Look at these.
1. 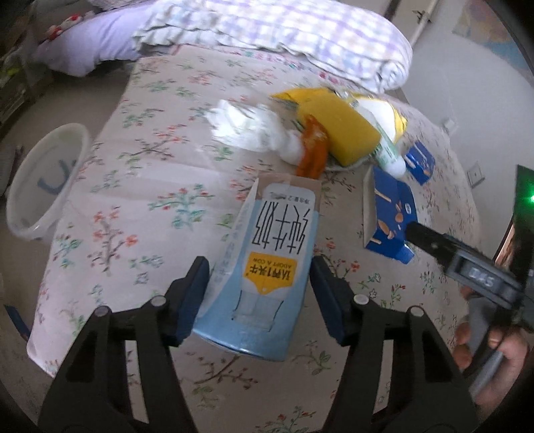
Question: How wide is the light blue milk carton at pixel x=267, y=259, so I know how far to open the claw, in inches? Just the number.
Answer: 1.9

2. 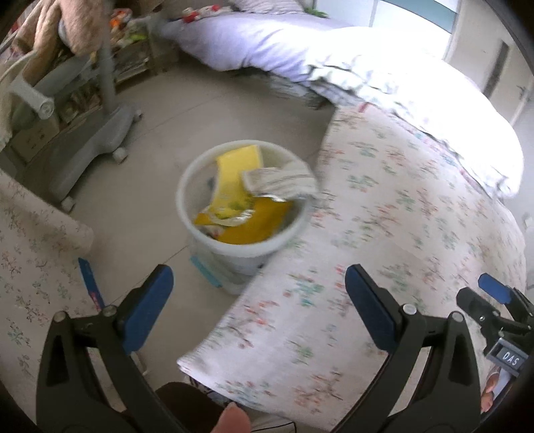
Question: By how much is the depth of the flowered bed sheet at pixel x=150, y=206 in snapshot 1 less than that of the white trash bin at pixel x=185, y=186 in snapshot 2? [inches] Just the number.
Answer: 4.3

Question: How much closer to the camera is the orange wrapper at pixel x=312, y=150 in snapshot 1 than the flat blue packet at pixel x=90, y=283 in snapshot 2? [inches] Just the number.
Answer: 9.1

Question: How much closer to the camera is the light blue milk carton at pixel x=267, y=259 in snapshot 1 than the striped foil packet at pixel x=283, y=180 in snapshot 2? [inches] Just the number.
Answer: 5.6

